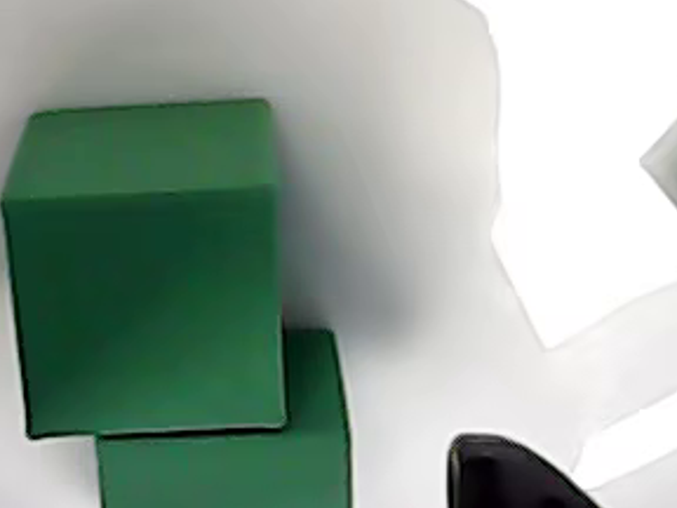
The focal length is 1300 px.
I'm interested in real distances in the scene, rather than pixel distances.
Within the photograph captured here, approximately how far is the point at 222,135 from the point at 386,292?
0.078 feet

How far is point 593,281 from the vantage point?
12.3cm

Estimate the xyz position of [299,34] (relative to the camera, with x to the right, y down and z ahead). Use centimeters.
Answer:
(-0.3, -1.9, 11.2)

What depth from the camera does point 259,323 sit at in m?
0.102

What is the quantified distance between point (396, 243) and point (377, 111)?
0.012 m

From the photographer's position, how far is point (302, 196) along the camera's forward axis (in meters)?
0.116

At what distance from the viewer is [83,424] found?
4.06 inches

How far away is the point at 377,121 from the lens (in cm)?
11.5

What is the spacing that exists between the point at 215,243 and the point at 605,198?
0.136 feet

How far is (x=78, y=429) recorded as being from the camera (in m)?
0.103

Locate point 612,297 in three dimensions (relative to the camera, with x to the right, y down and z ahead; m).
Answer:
(0.027, 0.004, 0.124)

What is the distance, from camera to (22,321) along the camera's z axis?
100 millimetres

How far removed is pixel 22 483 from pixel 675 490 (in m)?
0.068

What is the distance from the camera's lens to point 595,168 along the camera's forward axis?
0.394 feet

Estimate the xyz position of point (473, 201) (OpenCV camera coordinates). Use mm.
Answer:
(12, -5, 119)

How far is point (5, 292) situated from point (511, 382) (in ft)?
0.160

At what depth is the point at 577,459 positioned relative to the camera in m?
0.129
